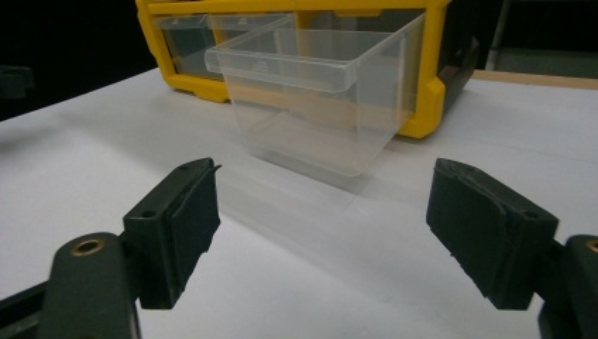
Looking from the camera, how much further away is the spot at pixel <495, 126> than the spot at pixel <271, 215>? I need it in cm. 6.4
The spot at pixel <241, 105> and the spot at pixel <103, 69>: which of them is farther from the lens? spot at pixel <103, 69>
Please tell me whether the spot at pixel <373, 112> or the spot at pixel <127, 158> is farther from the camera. spot at pixel <127, 158>
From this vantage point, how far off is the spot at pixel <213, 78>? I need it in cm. 40.8
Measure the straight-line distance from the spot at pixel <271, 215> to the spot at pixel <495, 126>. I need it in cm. 22.5
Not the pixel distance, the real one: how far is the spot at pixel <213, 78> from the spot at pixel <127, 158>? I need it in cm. 16.0
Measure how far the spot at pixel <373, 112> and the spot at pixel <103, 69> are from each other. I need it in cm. 78.4
